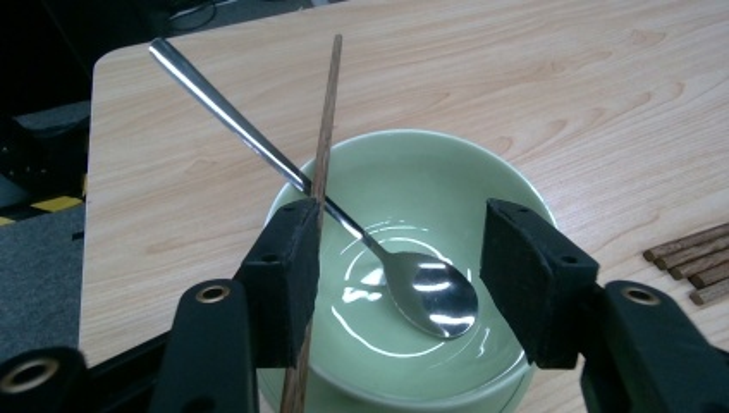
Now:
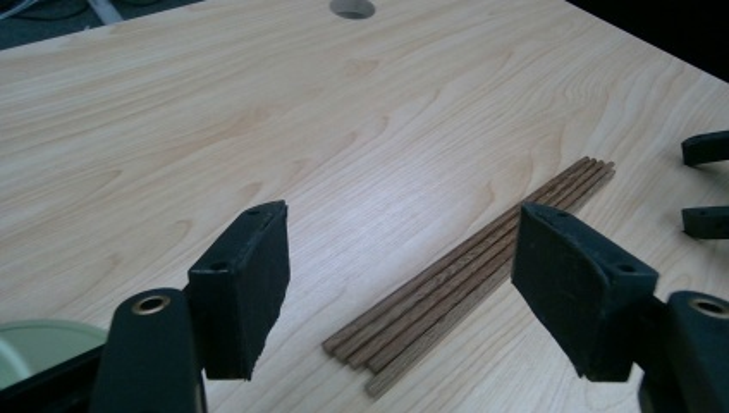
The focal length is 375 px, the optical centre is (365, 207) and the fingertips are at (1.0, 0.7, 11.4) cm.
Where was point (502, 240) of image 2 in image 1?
out of view
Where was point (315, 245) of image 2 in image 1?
[624, 177]
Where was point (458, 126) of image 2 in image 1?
out of view
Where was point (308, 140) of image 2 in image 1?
[604, 93]
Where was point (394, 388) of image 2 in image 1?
[720, 304]
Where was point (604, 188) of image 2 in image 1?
out of view
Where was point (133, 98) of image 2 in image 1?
[448, 42]
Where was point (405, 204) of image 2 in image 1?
[712, 160]
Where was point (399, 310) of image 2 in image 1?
[723, 243]
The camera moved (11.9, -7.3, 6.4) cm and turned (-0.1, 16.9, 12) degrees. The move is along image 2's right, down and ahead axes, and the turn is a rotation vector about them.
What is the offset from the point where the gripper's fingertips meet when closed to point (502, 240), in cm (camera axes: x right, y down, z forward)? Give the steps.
Same point in image 1: out of view, so can't triangulate
Estimated depth ≈ 23.8 cm
Right of the camera = (x - centre x) · depth / focal length = (502 - 365) · 23.8 / 375 = 8.7 cm
Down from the camera = (y - centre y) · depth / focal length = (240 - 207) · 23.8 / 375 = 2.1 cm
Offset = (right, down, depth) - fingertips = (8.7, 2.1, 23.8) - (1.0, 0.7, 11.4) = (7.7, 1.4, 12.4) cm
Between the fingers? no
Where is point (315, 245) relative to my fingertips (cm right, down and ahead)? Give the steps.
Same point in image 1: (624, 177)
Lens distortion: small
Without the rotation = (624, 177) rotated by (0.1, -16.9, -12) degrees = (476, 145)
Parallax in x = 476 - 315 = 161 px
Pixels from centre = 476 - 365 = 111 px
Depth = (focal length · move right - pixels from centre · move ahead) / parallax = (375 · 11.9 - 111 · 6.4) / 161 = (4462.5 - 710.4) / 161 = 3752.1 / 161 = 23.3 cm
Right of the camera = (x - centre x) · depth / focal length = (315 - 365) · 23.3 / 375 = -3.1 cm
Down from the camera = (y - centre y) · depth / focal length = (245 - 207) · 23.3 / 375 = 2.4 cm
Offset = (right, down, depth) - fingertips = (-3.1, 2.4, 23.3) - (1.0, 0.7, 11.4) = (-4.1, 1.7, 11.9) cm
Between the fingers? no
